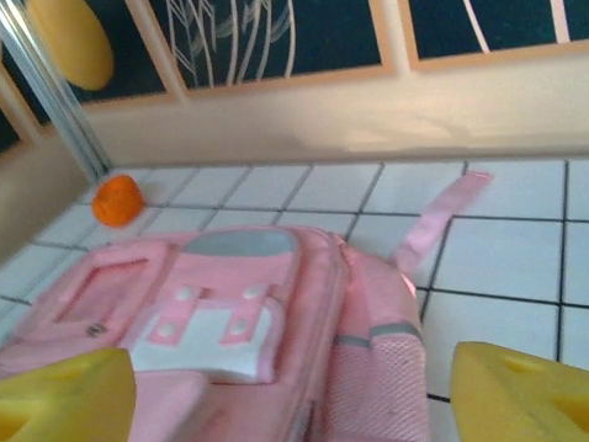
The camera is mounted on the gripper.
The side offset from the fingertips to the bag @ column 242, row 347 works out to 2.6 centimeters left.
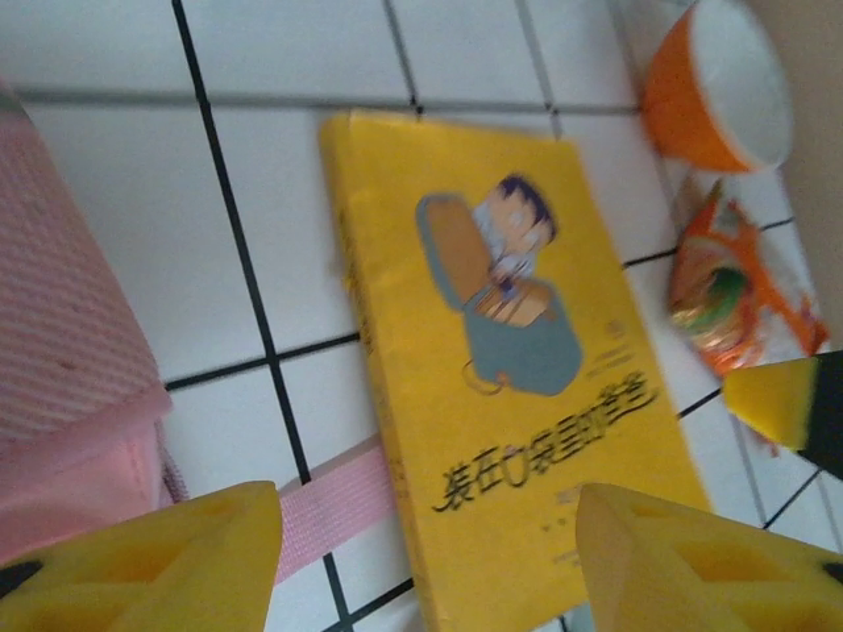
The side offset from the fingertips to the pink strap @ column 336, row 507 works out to 3.3 centimeters left.
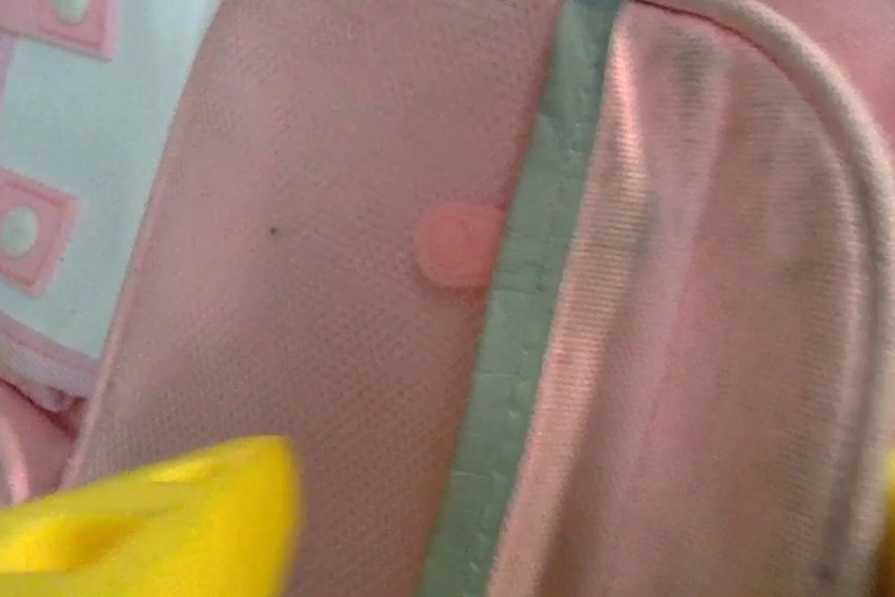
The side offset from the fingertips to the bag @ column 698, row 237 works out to 1.7 centimeters right.
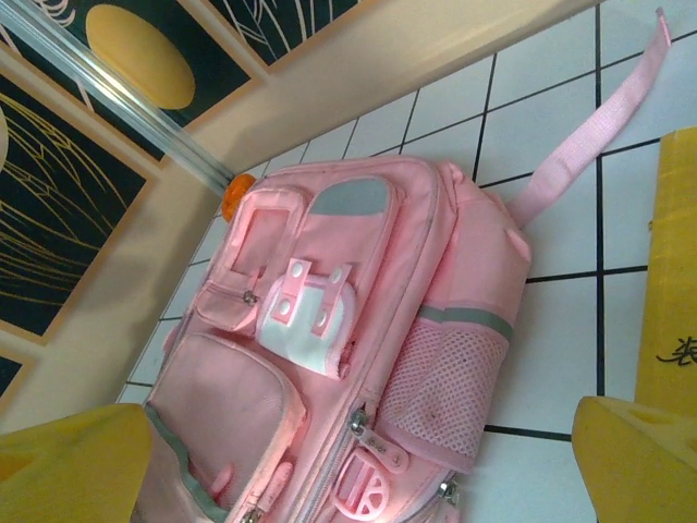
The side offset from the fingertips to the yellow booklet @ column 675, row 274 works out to 16.2 centimeters right.
